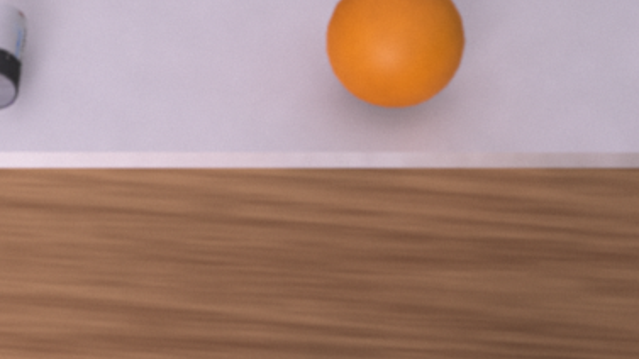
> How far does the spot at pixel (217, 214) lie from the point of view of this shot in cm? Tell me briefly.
About 80.8 centimetres from the camera.
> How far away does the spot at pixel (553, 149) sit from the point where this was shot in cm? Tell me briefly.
Maybe 83.8 centimetres.
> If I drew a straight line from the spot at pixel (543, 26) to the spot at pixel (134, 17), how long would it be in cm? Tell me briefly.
My estimate is 25.8 centimetres.
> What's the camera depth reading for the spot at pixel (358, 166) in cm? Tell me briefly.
I'd say 83.8 centimetres.
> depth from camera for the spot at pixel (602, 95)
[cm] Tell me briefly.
87.1 centimetres or so.
